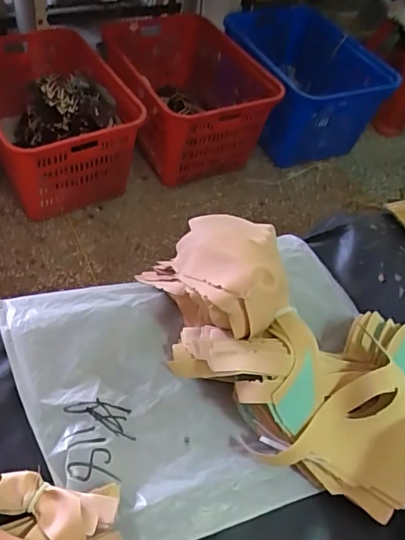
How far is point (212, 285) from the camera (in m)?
0.44
